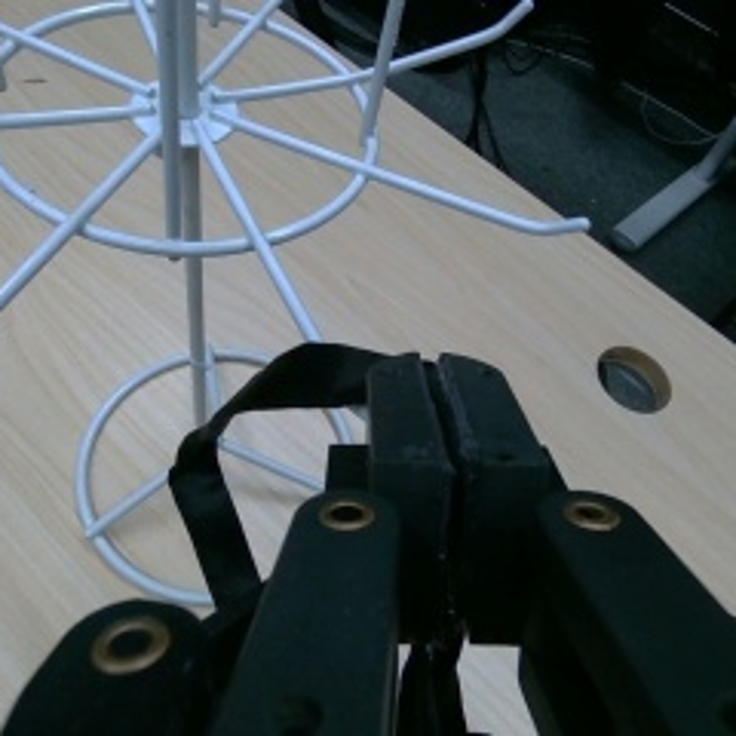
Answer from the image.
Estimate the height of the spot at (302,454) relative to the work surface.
0.0 inches
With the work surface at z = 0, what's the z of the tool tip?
8.8 inches
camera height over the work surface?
12.5 inches
